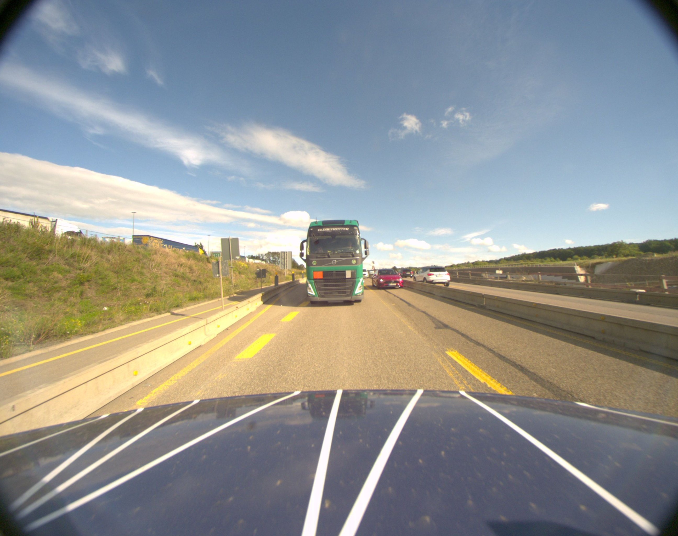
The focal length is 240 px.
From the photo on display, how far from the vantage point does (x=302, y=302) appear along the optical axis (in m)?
12.3

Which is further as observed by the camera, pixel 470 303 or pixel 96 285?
pixel 96 285

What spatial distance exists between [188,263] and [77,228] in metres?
20.1

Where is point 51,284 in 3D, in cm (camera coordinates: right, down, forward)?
(-1164, 57, 961)

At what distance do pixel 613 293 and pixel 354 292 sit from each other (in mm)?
11826

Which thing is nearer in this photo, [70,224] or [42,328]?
[42,328]

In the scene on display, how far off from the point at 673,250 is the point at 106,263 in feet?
304

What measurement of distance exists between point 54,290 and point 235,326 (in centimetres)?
835

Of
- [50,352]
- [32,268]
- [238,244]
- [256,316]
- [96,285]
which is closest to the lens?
[50,352]

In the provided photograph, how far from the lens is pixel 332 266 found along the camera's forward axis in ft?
31.3

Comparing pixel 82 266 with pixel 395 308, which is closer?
pixel 395 308

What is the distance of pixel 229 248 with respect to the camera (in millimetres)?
16984

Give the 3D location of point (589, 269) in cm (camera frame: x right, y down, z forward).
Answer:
(7017, -36, 6700)

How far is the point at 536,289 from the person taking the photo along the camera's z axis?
15.2m

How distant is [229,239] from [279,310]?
9.41 metres

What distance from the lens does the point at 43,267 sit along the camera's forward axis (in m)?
10.3

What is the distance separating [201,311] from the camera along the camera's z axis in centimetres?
1020

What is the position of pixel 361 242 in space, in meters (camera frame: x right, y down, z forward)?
(0.91, -1.23, 10.42)

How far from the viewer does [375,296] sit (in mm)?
13607

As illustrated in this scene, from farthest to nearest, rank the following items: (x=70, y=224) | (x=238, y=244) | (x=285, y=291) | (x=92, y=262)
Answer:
1. (x=70, y=224)
2. (x=285, y=291)
3. (x=238, y=244)
4. (x=92, y=262)

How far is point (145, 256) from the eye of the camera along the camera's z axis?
1670 centimetres

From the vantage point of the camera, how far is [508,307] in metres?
7.07

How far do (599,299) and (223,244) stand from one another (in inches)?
854
